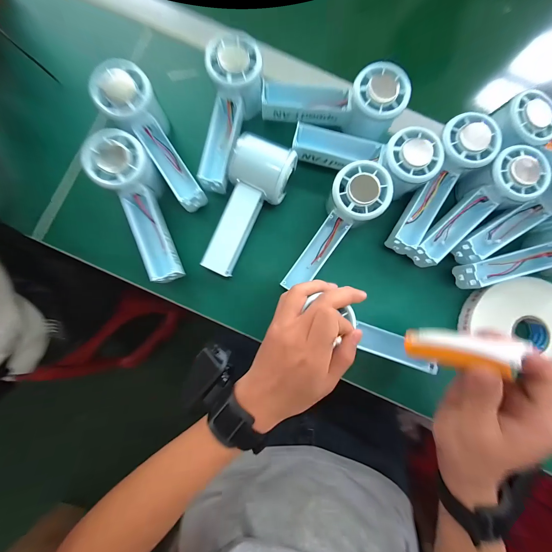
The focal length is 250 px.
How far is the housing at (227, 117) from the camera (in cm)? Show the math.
Edge pixels: (235, 33), (224, 194)
Actual size ≈ 17.8 cm
Size in pixels = √((235 - 224)² + (194 - 33)²) = 161 px
Depth = focal length · actual size / size in pixels = 250 · 17.8 / 161 = 27.6 cm
